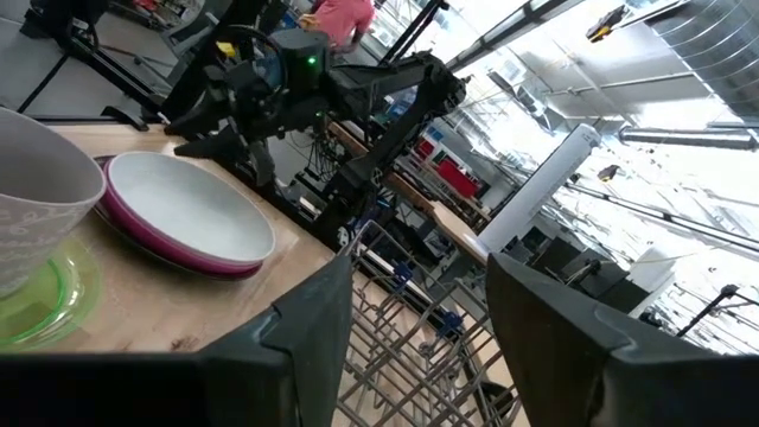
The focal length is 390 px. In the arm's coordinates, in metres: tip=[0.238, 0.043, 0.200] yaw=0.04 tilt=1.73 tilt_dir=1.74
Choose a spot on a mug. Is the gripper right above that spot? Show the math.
Mug: at (51, 176)
Spot straight below the gripper: below the picture
Error right in the picture ≈ -0.196 m
Error up in the picture ≈ 0.167 m
Picture right, in the arm's axes = (cos(yaw), sin(yaw)) = (cos(0.04), sin(0.04)) = (0.999, 0.040)
Picture up, in the arm's axes = (-sin(yaw), cos(yaw)) = (-0.040, 0.999)
Move = error right × picture right + error up × picture up = -0.196 × (0.999, 0.040) + 0.167 × (-0.040, 0.999) = (-0.202, 0.159) m
Goal = tip + move = (0.238, 0.043) + (-0.202, 0.159) = (0.036, 0.202) m
Distance to move = √((-0.202)² + 0.159²) = 0.257 m
Lined up (within 0.02 m)? 0.257 ≥ 0.02, so no
